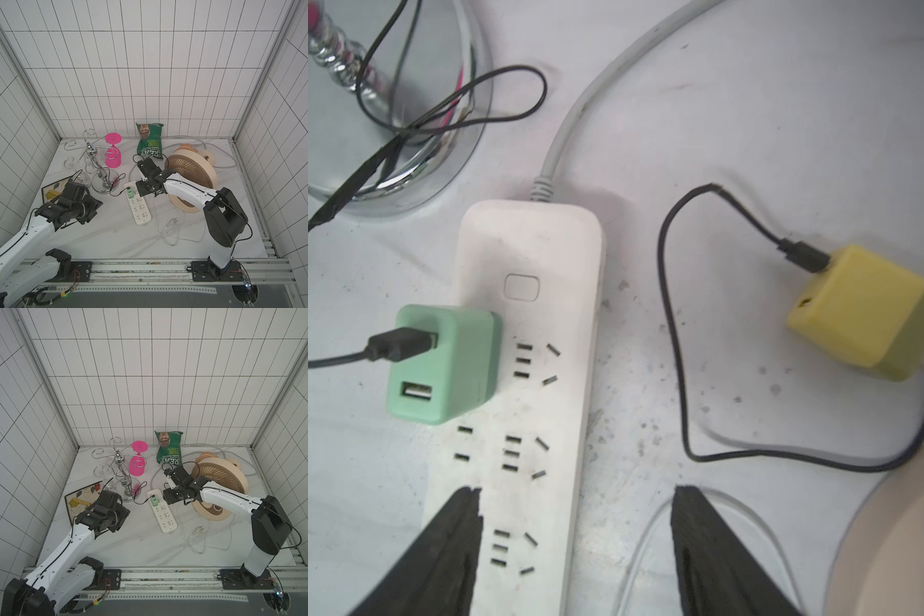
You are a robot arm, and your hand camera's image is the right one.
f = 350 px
Is my end effector aligned on the green charger near [441, 369] inside 3 centimetres? nope
Which way, and how far, should the hand shift sideways to be centered on the yellow charger near [865, 313]? No need to be exact. Spell it out. right: twelve centimetres
depth of the green charger near [441, 369]
No need to be exact. Spell it out. thirteen centimetres
To grab the power strip near [524, 372], do I steer left or right? left
How far should the end effector advance along its axis to be level with the power strip near [524, 372]? No need to be exact. Spell it out. seven centimetres
For the gripper to line up with the yellow charger near [865, 313], what vertical move in the gripper frame is needed? No need to be exact. Spell it out. up: two centimetres
